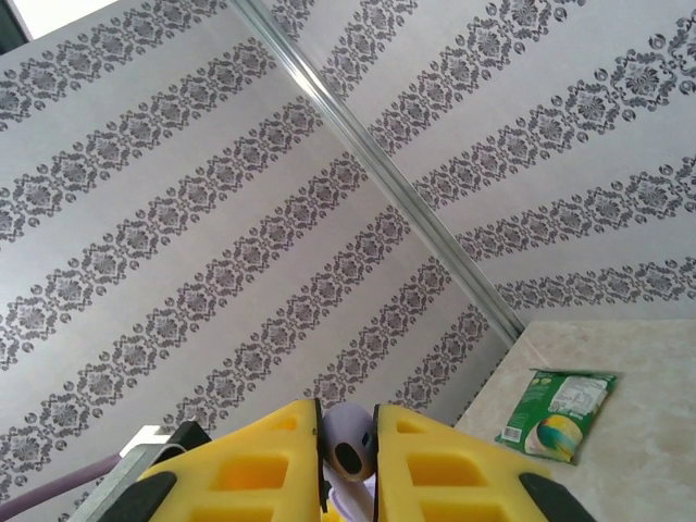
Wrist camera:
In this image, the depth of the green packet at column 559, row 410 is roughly 595 millimetres.
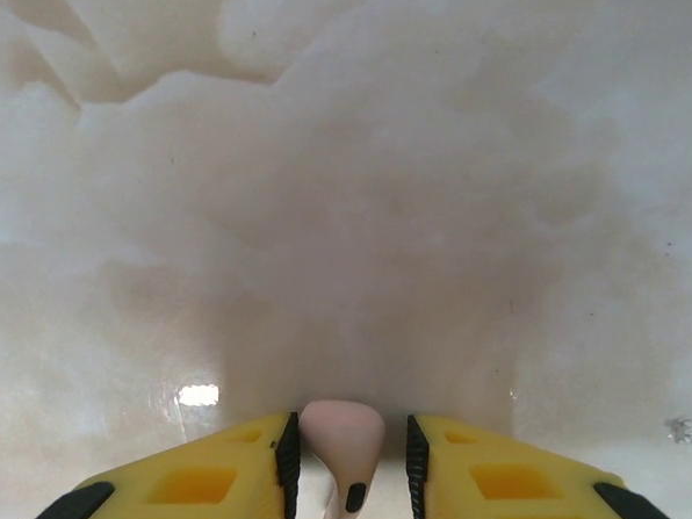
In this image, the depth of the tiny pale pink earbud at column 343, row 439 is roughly 87 millimetres.
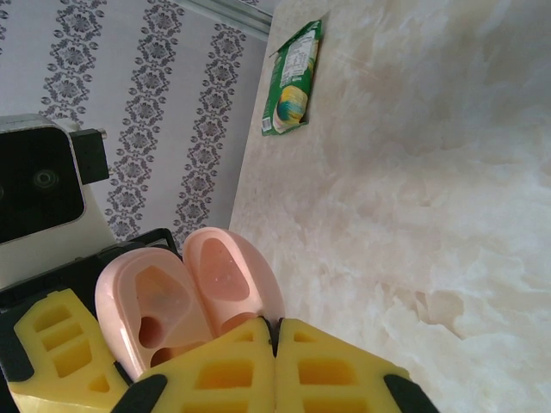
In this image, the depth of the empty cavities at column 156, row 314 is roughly 98 millimetres.
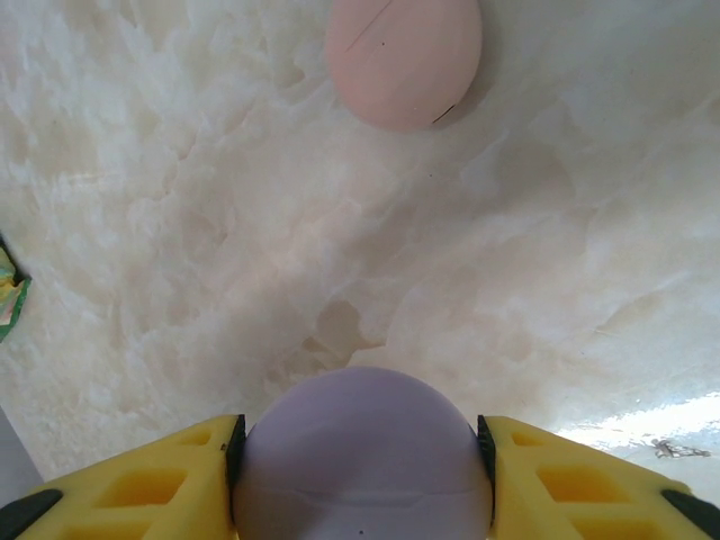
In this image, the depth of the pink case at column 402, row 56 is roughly 127 millimetres.
